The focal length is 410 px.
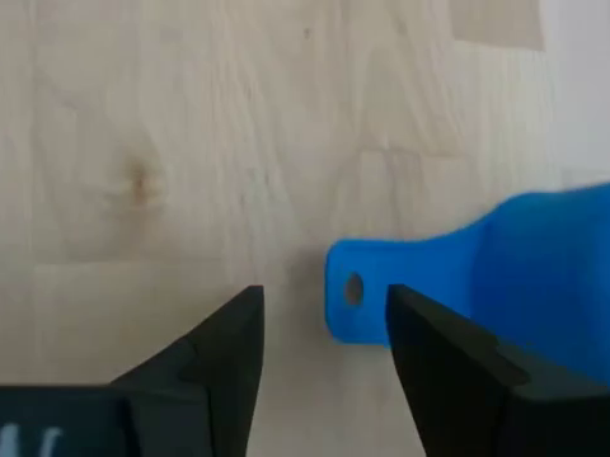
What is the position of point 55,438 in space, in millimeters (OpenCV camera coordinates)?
(-22, 19, 35)

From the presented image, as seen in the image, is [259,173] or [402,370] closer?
[402,370]

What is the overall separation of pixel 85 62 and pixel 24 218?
0.150 ft

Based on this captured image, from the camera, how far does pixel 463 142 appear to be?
0.523 feet

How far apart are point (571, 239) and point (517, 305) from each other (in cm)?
2.4

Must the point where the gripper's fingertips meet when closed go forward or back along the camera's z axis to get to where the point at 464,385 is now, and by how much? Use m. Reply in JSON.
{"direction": "back", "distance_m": 0.040}

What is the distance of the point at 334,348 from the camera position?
0.128 metres

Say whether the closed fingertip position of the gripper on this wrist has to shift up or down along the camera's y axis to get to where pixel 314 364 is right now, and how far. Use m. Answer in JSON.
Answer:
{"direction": "down", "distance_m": 0.022}

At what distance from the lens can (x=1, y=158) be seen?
99mm

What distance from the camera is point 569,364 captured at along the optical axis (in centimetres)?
11.3

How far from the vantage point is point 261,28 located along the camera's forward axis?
0.434ft

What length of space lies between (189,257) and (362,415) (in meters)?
0.073

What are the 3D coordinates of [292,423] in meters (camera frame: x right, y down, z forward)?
(-0.004, 0.057, 0.119)

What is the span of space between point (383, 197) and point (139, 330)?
8.8cm

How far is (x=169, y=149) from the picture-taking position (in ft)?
0.380

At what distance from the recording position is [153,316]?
0.108 meters

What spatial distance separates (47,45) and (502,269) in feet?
0.483

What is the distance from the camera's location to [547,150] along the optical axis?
177mm

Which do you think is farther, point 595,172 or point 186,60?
point 595,172

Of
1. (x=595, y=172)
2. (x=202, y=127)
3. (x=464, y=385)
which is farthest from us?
(x=595, y=172)

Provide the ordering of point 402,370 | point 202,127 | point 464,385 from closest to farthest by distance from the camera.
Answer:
1. point 464,385
2. point 402,370
3. point 202,127

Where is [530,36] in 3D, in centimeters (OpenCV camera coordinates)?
(9.8, -8.4, 18.2)

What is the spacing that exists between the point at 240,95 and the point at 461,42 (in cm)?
9.7

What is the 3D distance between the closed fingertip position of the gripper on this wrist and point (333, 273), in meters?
0.015

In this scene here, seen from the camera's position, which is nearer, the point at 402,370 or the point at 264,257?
the point at 402,370

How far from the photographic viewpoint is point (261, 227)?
123 mm

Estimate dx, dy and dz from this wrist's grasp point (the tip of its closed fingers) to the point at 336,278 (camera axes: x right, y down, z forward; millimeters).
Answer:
(4, -4, 13)
